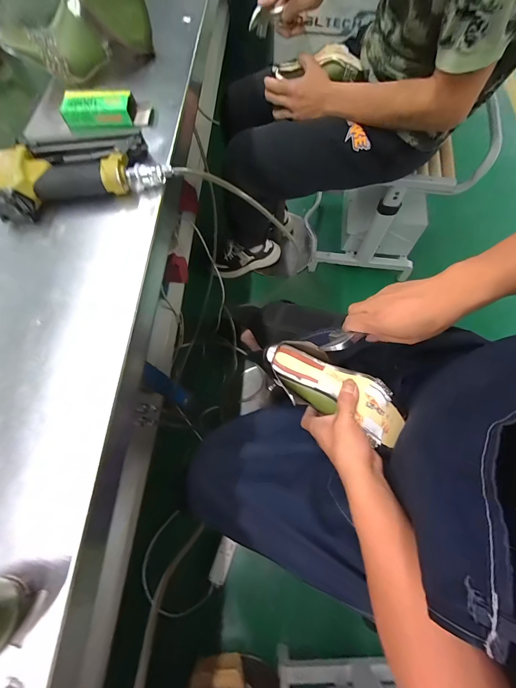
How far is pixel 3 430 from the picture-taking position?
0.997 feet

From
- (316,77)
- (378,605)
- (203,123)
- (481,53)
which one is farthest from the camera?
(203,123)

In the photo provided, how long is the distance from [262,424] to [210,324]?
0.555 metres

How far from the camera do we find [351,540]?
388 mm

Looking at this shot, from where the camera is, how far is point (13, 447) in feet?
0.975

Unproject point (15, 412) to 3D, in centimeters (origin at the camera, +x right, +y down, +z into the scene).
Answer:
(-25.9, 7.3, 31.0)

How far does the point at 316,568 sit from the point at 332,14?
1.999 m

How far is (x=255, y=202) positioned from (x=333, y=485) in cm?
45.9

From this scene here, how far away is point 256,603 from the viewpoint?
2.908ft

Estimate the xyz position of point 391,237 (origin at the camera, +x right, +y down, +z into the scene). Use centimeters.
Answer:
(47.4, -37.8, 103.4)

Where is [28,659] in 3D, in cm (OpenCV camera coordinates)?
(-18.6, 25.5, 23.5)

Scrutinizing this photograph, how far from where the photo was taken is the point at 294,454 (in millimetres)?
466

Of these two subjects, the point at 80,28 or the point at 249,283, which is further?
the point at 249,283

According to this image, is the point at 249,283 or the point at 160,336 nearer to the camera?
the point at 160,336

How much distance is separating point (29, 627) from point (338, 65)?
41.47 inches

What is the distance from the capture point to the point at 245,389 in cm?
102.8

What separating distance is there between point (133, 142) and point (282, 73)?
516mm

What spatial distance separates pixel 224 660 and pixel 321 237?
1492 mm

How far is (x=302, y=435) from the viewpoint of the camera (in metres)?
0.483

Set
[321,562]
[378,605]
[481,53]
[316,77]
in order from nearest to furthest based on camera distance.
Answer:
[378,605] → [321,562] → [481,53] → [316,77]

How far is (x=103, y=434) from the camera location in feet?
0.961

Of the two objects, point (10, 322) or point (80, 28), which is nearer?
point (10, 322)

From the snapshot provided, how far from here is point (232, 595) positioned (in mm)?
887
